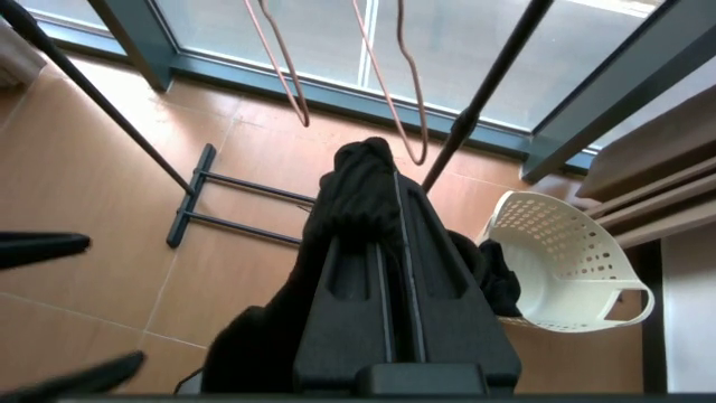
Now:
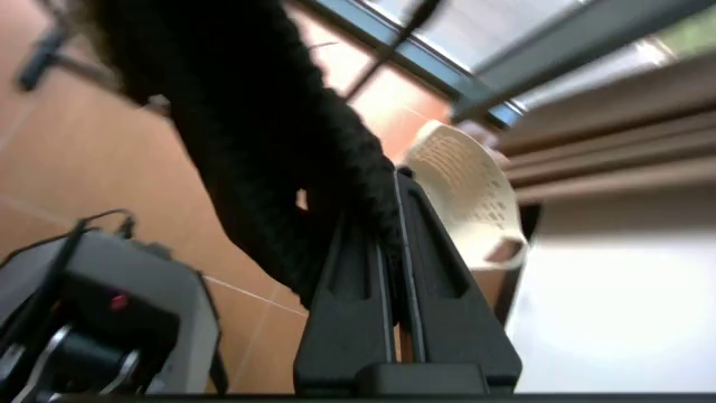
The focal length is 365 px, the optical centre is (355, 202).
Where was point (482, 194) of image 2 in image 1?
[582, 247]
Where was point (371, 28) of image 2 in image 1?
[426, 122]
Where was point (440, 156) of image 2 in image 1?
[523, 219]
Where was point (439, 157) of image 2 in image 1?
[522, 220]
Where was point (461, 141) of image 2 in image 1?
[539, 201]
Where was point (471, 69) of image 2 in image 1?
[530, 128]
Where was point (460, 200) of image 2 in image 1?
[560, 258]
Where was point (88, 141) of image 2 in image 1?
[218, 276]
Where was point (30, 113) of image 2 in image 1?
[177, 263]
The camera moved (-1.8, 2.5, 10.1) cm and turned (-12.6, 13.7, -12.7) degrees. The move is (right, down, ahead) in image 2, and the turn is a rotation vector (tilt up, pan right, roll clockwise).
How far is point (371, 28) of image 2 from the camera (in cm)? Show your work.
In image 1: (426, 122)
Lens distortion: small
Corrected for the turn = (426, 122) rotated by (12.6, -13.7, 12.7) degrees = (366, 45)
Parallax in y = 45 − 28 = 17 px
Pixels from centre = 45 − 202 = -157 px
Depth = (focal length × move down − pixels from centre × move ahead) ÷ parallax = (365 × 2.5 − (-157) × 10.1) ÷ 17 = (912.5 − (-1585.7)) ÷ 17 = 2498.2 ÷ 17 = 147.0 cm
